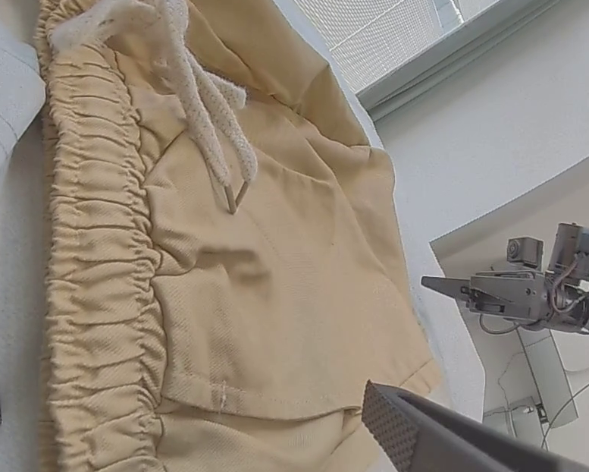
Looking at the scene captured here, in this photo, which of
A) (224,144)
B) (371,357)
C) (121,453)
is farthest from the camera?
(371,357)

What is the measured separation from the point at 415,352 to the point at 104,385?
0.238 m

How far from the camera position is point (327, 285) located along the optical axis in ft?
0.758

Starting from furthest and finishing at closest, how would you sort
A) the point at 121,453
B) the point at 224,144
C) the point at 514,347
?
1. the point at 514,347
2. the point at 224,144
3. the point at 121,453

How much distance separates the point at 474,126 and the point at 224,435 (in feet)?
7.470

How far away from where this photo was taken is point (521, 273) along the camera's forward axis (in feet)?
1.447

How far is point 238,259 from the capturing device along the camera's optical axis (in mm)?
139

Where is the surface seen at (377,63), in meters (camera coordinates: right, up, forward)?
(0.467, 0.875, 1.976)

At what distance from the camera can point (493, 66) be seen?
6.558 feet

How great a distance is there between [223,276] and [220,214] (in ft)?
0.083

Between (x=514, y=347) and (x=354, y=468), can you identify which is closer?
(x=354, y=468)

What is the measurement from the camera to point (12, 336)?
0.240 feet

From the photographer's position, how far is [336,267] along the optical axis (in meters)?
0.267

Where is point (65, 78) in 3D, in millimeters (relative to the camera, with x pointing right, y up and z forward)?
(-63, 45, 92)

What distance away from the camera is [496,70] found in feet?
6.547

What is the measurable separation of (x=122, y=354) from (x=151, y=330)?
0.010 meters

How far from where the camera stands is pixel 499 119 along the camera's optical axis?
2.003 metres

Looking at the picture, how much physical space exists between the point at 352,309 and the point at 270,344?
0.377 feet

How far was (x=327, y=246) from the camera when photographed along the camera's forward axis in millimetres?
274

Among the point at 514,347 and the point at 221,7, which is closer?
the point at 221,7

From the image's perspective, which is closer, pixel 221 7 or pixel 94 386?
pixel 94 386

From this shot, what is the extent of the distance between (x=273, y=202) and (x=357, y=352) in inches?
3.59

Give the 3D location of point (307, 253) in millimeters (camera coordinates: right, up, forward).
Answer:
(7, -10, 228)
